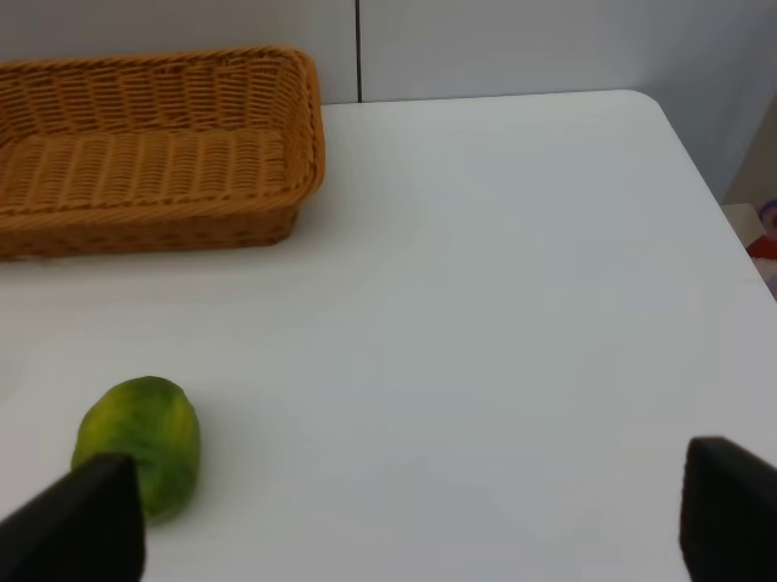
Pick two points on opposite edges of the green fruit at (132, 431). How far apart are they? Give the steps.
True size ≈ 6.4 cm
Endpoints: (95, 405), (196, 477)
Size in pixels = √((196 - 95)² + (477 - 405)²) = 124 px
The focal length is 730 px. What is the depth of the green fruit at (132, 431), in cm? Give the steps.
Depth = focal length · true size / size in pixels = 730 · 6.4 / 124 = 37.7 cm
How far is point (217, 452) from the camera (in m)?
0.42
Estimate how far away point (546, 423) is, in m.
0.43
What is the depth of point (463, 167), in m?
0.61
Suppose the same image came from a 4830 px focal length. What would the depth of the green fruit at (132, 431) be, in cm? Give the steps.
Depth = focal length · true size / size in pixels = 4830 · 6.4 / 124 = 249.3 cm
